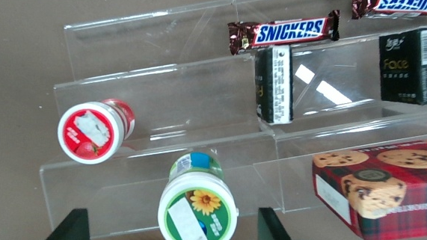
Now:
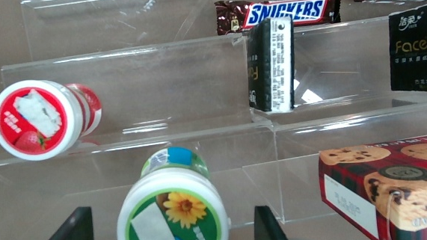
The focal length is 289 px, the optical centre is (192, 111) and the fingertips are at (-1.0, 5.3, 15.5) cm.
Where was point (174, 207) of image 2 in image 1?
[198, 200]
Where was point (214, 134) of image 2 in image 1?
[227, 141]
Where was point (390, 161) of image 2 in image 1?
[365, 165]
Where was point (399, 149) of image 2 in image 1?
[376, 155]
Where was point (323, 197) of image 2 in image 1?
[315, 192]
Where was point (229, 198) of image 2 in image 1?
[239, 192]
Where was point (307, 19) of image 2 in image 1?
[309, 36]
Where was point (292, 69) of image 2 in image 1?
[290, 88]
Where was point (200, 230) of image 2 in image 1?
[216, 216]
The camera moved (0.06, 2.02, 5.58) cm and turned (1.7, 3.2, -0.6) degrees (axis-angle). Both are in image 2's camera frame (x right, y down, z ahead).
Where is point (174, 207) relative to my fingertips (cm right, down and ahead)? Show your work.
Same point in image 1: (198, 200)
Lens distortion: small
With the camera's turn undone = (198, 200) rotated by (-1.7, -3.2, 0.6) degrees = (181, 209)
Disparity in x = 181 - 174 = 7 px, too small to triangulate
Depth ~ 13.5 cm
Right of the camera = (x - centre x) * depth / focal length = (174 - 192) * 13.5 / 289 = -0.8 cm
Down from the camera = (y - centre y) * depth / focal length = (207 - 111) * 13.5 / 289 = 4.5 cm
Offset = (right, down, depth) - fingertips = (-0.8, 4.5, 13.5) - (-1.0, 5.3, 15.5) = (0.2, -0.8, -2.0) cm
Between the fingers? maybe
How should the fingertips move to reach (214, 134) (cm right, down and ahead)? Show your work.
Same point in image 1: (227, 141)
Lens distortion: small
With the camera's turn undone = (227, 141) rotated by (-1.7, -3.2, 0.6) degrees = (210, 150)
Disparity in y = 150 - 134 = 16 px
Pixels from centre = 150 - 111 = 39 px
Depth = (focal length * move down - pixels from centre * move ahead) / disparity = (289 * 2.02 - 39 * 5.58) / 16 = (583.78 - 217.62) / 16 = 366.16 / 16 = 22.9 cm
Right of the camera = (x - centre x) * depth / focal length = (214 - 192) * 22.9 / 289 = 1.7 cm
Down from the camera = (y - centre y) * depth / focal length = (134 - 111) * 22.9 / 289 = 1.8 cm
Offset = (right, down, depth) - fingertips = (1.7, 1.8, 22.9) - (-1.0, 5.3, 15.5) = (2.7, -3.5, 7.4) cm
Between the fingers? no
